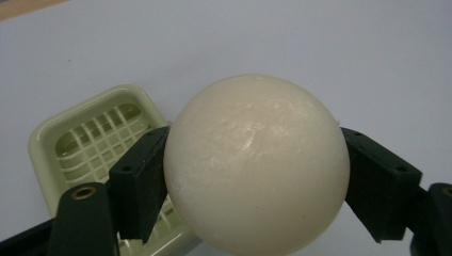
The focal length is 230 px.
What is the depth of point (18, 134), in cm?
19.0
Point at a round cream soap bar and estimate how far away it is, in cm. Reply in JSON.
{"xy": [258, 168], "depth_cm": 6.7}
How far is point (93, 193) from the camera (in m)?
0.064
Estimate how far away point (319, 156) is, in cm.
7.0
